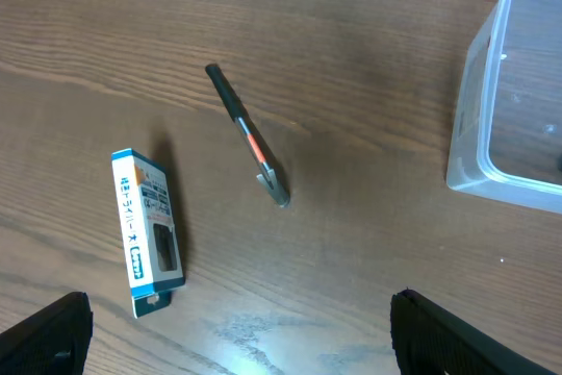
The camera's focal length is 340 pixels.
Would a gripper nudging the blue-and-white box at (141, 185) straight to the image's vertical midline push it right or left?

Right

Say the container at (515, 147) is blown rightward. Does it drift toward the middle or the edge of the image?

The edge

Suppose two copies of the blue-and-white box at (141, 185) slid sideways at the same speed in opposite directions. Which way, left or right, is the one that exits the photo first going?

Left

